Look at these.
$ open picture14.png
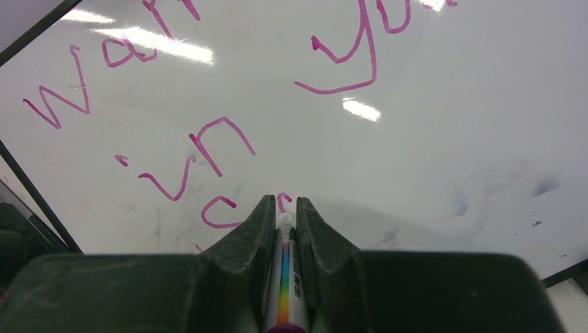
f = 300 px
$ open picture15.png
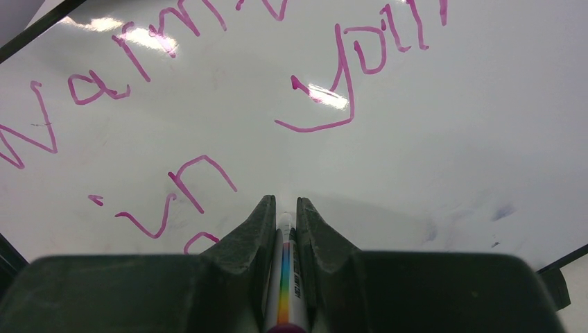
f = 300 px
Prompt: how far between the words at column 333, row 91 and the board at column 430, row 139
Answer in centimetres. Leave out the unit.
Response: 6.5

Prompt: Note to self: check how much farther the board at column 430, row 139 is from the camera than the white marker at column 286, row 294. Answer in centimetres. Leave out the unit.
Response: 10.4

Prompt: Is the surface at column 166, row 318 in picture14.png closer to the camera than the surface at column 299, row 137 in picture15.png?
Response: yes

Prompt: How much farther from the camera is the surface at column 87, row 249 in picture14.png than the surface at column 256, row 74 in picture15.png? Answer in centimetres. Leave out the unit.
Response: 3.4

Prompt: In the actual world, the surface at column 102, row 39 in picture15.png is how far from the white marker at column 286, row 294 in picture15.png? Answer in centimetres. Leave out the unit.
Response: 16.9

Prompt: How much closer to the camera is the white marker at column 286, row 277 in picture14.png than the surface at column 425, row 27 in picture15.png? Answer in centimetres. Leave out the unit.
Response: 8.1

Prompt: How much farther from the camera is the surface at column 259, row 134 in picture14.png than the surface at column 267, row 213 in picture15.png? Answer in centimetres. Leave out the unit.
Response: 6.3

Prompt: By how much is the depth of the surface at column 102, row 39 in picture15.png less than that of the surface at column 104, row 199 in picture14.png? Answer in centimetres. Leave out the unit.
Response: 3.2

